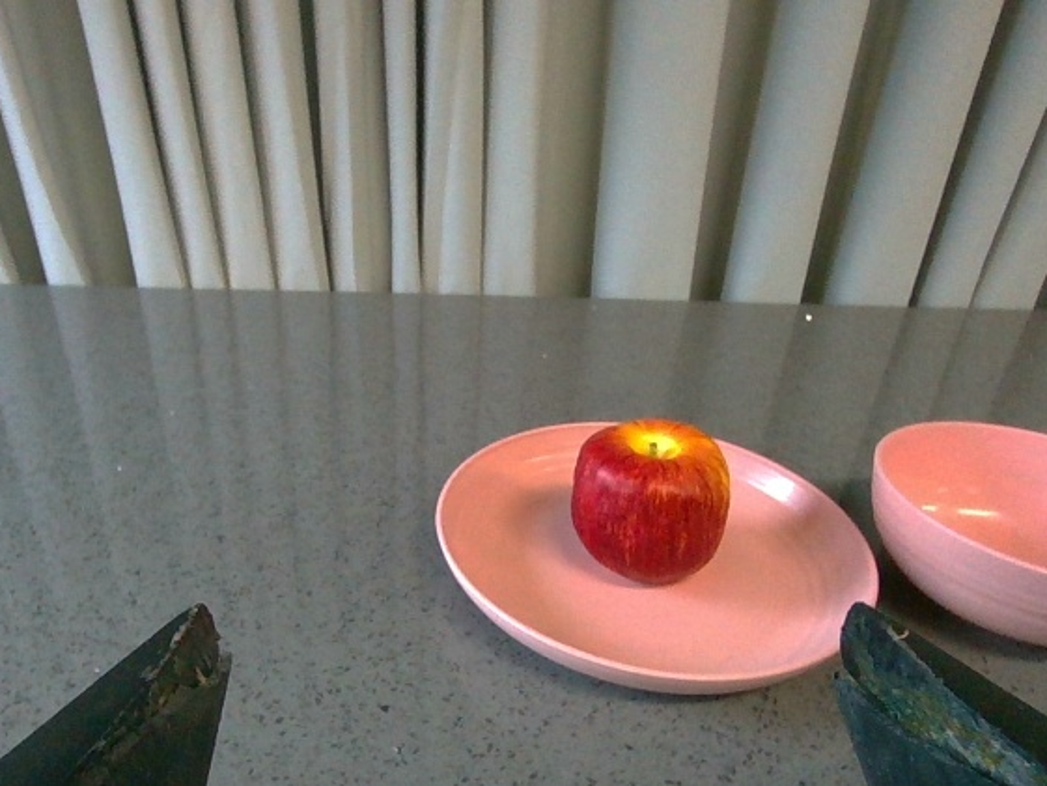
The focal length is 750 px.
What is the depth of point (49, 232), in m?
0.700
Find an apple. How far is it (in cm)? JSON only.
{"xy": [654, 497], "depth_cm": 30.1}
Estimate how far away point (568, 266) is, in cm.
74.3
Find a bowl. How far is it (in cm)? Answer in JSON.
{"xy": [954, 562], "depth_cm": 28.9}
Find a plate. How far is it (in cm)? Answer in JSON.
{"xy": [506, 581], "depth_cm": 33.7}
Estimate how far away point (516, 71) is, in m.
0.619
